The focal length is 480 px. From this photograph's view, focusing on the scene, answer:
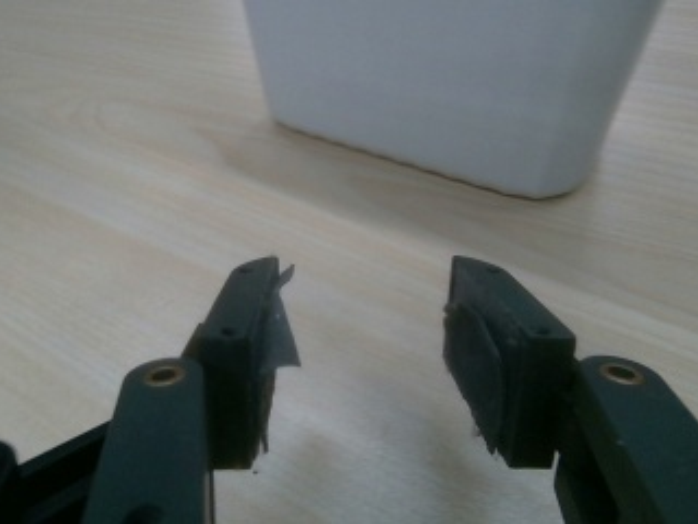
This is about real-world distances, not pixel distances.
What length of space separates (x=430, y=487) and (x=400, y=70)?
135mm

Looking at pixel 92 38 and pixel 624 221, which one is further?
pixel 92 38

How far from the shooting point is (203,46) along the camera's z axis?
292 millimetres

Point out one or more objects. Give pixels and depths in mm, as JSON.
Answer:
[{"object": "white bin", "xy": [450, 88], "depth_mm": 165}]

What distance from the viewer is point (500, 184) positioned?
0.597ft

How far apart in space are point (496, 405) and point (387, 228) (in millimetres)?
104

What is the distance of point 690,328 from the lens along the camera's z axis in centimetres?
13.8

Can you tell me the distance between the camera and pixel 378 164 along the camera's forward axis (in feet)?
0.66

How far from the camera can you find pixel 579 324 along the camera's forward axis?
142 mm

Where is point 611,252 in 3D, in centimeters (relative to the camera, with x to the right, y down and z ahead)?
(8.6, -0.3, 16.0)

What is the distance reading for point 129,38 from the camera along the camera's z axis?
311 millimetres

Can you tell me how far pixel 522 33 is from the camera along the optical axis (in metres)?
0.14

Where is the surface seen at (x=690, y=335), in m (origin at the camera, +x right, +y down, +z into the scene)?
(0.095, 0.020, 0.137)

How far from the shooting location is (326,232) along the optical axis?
0.17 m

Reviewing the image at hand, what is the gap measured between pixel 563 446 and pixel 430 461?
0.05 meters

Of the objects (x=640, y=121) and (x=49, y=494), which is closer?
(x=49, y=494)

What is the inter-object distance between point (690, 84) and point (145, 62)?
11.49 inches

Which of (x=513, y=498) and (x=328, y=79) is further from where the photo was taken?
(x=328, y=79)
